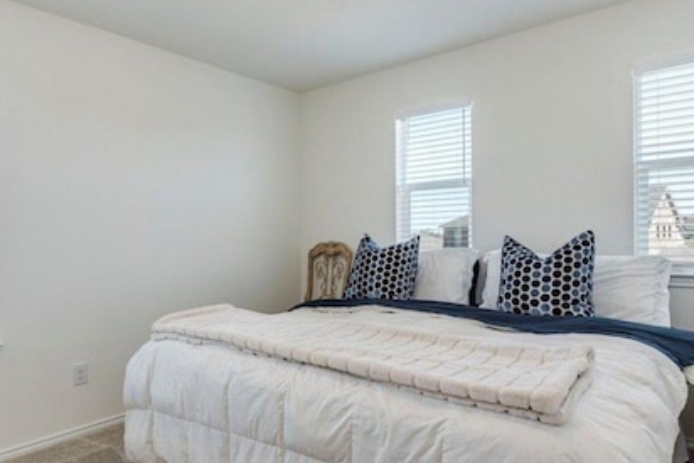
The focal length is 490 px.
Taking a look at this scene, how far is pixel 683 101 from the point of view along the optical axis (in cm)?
291

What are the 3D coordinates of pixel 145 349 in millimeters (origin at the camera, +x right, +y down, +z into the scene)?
(-935, 546, 2179)

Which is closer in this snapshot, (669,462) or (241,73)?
(669,462)

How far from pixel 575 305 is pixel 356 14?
1.98m

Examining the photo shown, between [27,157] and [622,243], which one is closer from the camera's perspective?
[27,157]

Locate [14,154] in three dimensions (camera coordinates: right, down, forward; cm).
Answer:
(-180, -42, 248)

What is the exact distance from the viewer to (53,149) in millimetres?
2646

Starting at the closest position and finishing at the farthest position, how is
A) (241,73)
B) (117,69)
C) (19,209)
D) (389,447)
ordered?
1. (389,447)
2. (19,209)
3. (117,69)
4. (241,73)

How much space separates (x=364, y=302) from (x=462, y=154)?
1295 mm

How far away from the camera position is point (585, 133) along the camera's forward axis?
3129 millimetres

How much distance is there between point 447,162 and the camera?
366 cm

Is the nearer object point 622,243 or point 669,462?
point 669,462

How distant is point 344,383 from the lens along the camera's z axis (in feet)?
5.22

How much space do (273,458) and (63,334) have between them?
5.78 feet

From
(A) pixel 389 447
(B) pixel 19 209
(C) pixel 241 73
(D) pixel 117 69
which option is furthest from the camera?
(C) pixel 241 73

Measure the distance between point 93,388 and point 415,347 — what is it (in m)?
2.13

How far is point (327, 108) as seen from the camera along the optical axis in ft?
13.9

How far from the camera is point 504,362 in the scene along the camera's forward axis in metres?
1.62

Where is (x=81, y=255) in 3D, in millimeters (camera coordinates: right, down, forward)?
(-1587, 141, 2775)

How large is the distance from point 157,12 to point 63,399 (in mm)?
2305

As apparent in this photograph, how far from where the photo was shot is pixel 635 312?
2584 millimetres

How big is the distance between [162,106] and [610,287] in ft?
9.45

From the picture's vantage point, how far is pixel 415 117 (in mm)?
3800
